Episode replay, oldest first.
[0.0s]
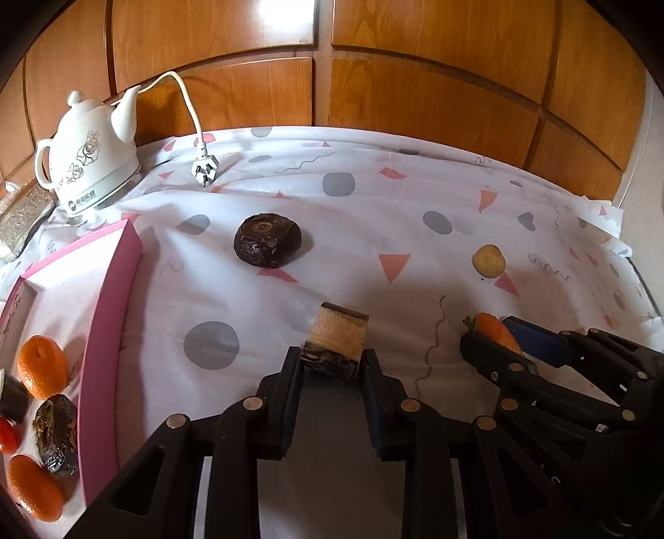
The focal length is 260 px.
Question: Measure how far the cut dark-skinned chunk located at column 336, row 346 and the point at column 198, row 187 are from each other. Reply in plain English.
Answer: Straight-line distance, the cut dark-skinned chunk located at column 336, row 346 to the point at column 198, row 187: 24.5 cm.

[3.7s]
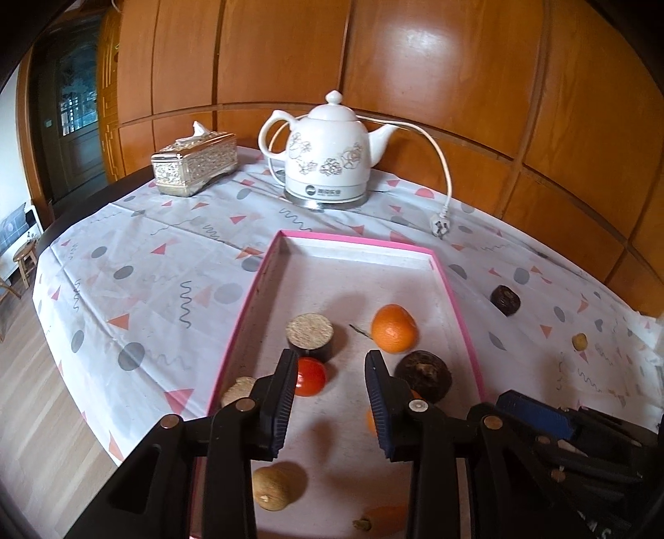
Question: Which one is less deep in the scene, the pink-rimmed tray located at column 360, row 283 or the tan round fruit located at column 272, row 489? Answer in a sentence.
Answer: Between the pink-rimmed tray located at column 360, row 283 and the tan round fruit located at column 272, row 489, the one more in the foreground is the tan round fruit.

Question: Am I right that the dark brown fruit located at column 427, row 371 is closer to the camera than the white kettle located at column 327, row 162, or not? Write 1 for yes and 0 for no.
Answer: 1

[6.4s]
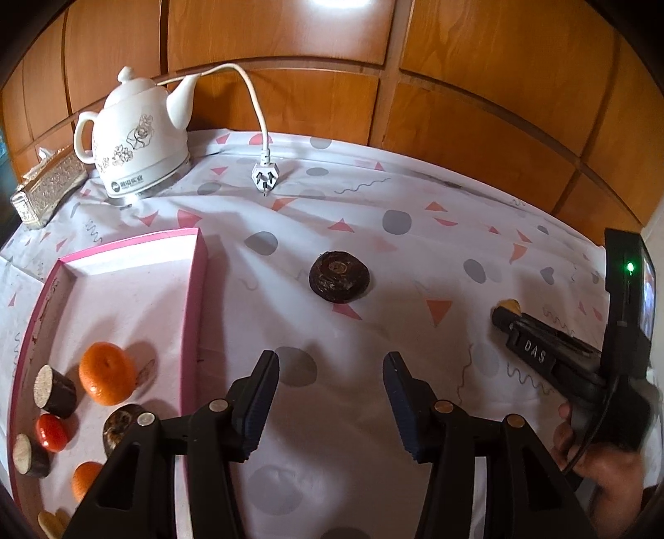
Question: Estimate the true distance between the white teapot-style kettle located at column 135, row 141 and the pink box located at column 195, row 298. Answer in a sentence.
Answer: From the white teapot-style kettle located at column 135, row 141 to the pink box located at column 195, row 298 it is 24.4 cm.

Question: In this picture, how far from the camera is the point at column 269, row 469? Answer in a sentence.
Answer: From the lens, the point at column 269, row 469 is about 11.3 cm away.

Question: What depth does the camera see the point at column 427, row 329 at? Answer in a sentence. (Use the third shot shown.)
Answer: The camera is separated from the point at column 427, row 329 by 19.0 cm.

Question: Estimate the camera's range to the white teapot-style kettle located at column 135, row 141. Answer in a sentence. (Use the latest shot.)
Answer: The camera is separated from the white teapot-style kettle located at column 135, row 141 by 20.4 cm.

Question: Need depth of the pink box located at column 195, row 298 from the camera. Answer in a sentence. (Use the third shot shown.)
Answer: In camera coordinates, the pink box located at column 195, row 298 has a depth of 15.7 cm.

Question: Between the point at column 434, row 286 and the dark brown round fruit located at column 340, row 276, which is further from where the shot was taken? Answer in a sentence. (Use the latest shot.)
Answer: Between the dark brown round fruit located at column 340, row 276 and the point at column 434, row 286, the more distant from the lens is the point at column 434, row 286.

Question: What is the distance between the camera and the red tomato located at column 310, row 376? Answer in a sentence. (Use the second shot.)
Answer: The red tomato located at column 310, row 376 has a depth from the camera of 16.6 cm.

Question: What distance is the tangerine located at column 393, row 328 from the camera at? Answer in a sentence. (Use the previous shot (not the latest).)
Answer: From where the picture was taken, the tangerine located at column 393, row 328 is about 19.0 cm away.

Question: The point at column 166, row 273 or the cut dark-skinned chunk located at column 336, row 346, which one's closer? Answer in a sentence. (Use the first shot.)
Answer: Of the point at column 166, row 273 and the cut dark-skinned chunk located at column 336, row 346, the one nearer the lens is the cut dark-skinned chunk located at column 336, row 346.

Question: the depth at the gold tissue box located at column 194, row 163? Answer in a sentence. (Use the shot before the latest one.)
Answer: From the lens, the gold tissue box located at column 194, row 163 is about 39.8 cm away.

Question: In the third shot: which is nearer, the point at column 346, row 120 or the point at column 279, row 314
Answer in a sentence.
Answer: In the depth comparison of the point at column 346, row 120 and the point at column 279, row 314, the closer one is the point at column 279, row 314.

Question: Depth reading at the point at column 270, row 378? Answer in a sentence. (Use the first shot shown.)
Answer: Along the camera's viewing axis, the point at column 270, row 378 is 9.7 cm out.

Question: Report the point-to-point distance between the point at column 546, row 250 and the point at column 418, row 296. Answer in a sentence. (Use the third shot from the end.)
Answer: From the point at column 546, row 250 to the point at column 418, row 296 it is 20.7 cm.

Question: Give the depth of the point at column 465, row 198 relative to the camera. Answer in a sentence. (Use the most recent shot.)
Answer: The point at column 465, row 198 has a depth from the camera of 32.8 cm.

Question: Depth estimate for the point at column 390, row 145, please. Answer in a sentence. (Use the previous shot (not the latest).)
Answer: Looking through the camera, the point at column 390, row 145 is about 45.3 cm away.

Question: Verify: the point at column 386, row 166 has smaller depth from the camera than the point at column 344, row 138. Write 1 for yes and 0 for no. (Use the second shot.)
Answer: 0

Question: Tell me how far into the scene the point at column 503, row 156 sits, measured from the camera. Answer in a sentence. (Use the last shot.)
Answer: Relative to the camera, the point at column 503, row 156 sits at a depth of 30.3 cm.

